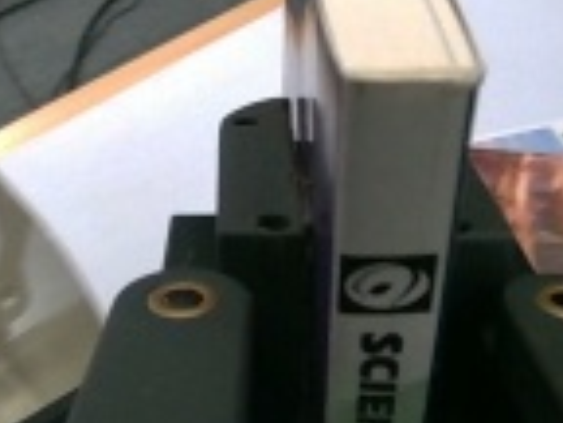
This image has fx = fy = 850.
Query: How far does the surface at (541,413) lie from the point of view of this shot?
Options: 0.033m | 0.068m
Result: 0.068m
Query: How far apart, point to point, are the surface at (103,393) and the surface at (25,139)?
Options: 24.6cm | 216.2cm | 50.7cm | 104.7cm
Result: 50.7cm
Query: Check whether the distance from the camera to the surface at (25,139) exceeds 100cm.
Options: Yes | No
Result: No
